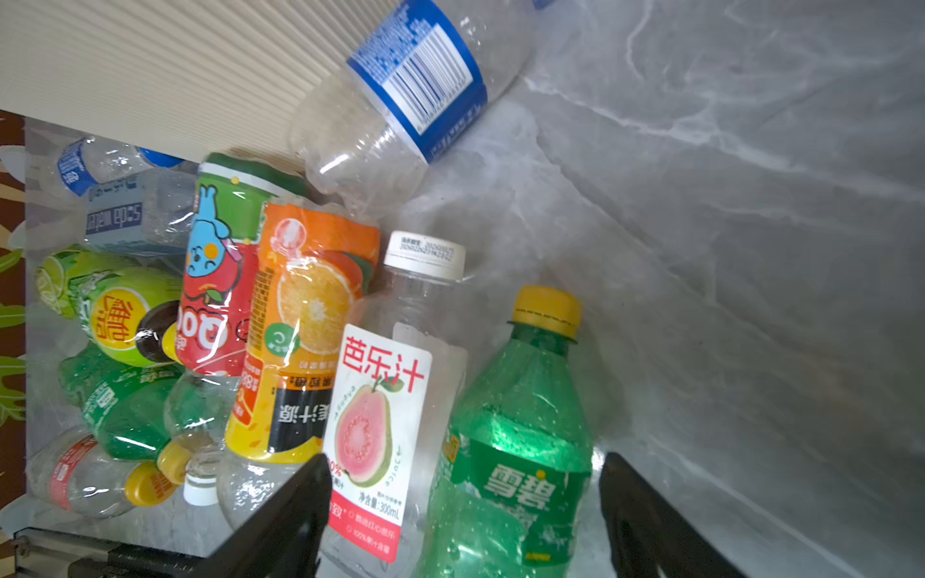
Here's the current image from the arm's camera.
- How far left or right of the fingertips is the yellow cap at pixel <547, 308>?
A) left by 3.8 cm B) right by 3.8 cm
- B) right by 3.8 cm
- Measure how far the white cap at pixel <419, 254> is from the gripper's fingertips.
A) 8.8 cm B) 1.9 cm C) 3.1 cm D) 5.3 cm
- A) 8.8 cm
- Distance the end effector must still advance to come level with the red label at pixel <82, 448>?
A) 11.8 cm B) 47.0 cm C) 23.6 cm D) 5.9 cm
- A) 11.8 cm
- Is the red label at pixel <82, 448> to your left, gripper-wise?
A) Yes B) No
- A) Yes
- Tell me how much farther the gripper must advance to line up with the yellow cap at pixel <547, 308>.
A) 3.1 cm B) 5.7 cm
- B) 5.7 cm
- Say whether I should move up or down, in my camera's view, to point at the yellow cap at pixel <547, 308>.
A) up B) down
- A) up
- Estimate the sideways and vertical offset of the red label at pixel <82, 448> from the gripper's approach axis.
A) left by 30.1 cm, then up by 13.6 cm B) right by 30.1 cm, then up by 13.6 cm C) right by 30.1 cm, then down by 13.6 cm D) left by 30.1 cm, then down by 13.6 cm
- D) left by 30.1 cm, then down by 13.6 cm
